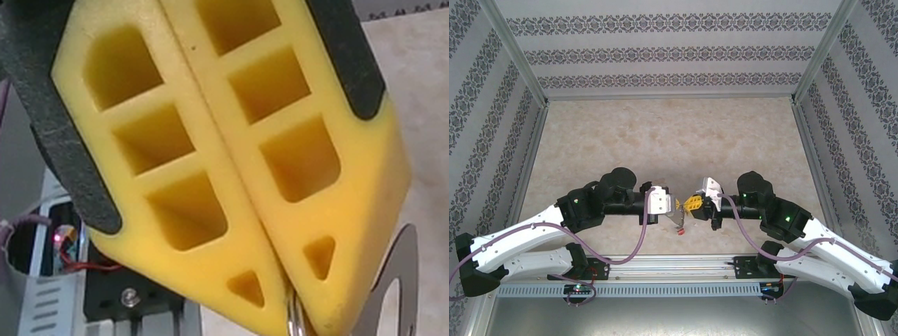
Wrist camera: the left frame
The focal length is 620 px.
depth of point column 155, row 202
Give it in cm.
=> approximately 9.6 centimeters
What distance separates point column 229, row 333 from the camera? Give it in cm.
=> approximately 41.8 centimeters
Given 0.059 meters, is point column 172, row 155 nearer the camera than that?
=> no
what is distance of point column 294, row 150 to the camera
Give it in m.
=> approximately 0.094 meters
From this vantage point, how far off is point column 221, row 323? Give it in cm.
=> approximately 42.4 centimeters
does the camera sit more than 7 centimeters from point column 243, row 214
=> yes
